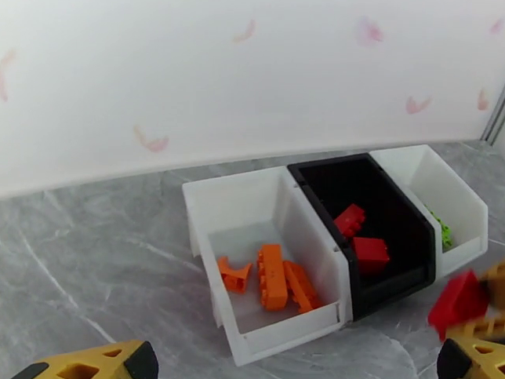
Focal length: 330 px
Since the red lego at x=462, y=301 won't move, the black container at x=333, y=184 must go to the right in the image to meet it.
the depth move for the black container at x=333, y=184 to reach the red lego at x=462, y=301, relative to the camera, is closer
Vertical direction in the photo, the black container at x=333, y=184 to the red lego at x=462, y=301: down.
